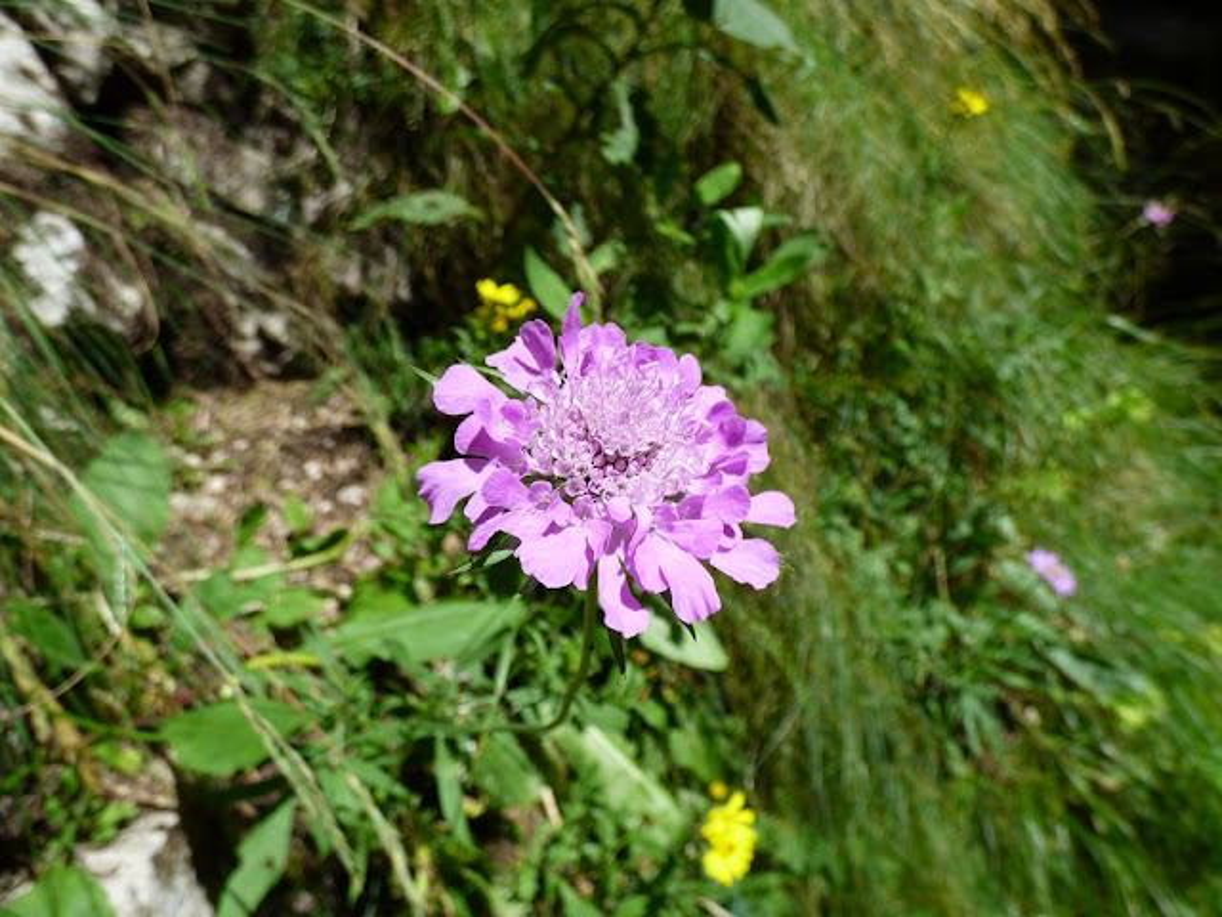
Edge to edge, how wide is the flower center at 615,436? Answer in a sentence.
The physical width of the flower center at 615,436 comes out to 1.5 cm.
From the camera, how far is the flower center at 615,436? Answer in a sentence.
The flower center at 615,436 lies at roughly 11.4 cm from the camera.
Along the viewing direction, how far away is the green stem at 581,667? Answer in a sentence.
The z-distance from the camera to the green stem at 581,667 is 12.4 cm.
